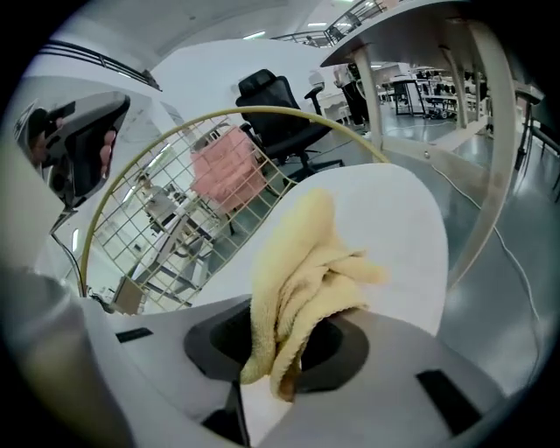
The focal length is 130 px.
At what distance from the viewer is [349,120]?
259.5 cm

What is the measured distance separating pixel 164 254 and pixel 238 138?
48.86 inches

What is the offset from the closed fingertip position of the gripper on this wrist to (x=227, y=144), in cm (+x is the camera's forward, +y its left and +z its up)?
(113.9, 57.2, 91.1)

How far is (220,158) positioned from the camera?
4.207ft

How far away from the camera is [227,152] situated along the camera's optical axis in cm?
127.0

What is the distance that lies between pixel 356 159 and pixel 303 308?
5.158 ft

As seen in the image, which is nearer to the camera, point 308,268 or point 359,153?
point 308,268

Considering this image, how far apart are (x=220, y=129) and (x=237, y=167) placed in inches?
34.04

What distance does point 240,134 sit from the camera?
116.8cm

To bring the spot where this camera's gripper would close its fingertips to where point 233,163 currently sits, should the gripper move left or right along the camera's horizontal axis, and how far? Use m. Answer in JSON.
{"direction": "left", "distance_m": 0.495}

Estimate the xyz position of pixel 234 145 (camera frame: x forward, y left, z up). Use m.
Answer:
(1.241, 0.495, 0.835)

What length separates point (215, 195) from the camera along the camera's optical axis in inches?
39.53

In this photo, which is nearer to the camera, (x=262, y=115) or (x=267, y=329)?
(x=267, y=329)

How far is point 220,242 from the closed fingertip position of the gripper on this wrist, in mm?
1395

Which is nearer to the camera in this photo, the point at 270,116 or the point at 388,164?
the point at 388,164

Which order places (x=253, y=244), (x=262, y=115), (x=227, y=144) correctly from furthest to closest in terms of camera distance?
(x=227, y=144) > (x=262, y=115) > (x=253, y=244)

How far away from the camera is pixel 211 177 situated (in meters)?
1.191

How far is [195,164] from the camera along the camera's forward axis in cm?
118.0

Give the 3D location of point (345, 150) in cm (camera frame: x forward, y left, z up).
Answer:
(148.9, -84.5, 96.6)

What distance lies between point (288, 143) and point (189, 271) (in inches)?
48.70

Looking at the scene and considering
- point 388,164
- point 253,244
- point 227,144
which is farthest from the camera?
point 227,144

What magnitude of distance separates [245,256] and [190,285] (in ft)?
3.085

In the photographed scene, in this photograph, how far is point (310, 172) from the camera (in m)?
1.107

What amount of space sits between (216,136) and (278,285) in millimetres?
2123

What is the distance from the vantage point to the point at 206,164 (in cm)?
124.9

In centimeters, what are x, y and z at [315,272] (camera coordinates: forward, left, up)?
(8.0, -2.2, -3.1)

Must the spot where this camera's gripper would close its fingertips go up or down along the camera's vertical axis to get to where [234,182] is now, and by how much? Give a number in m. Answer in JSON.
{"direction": "up", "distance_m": 0.386}
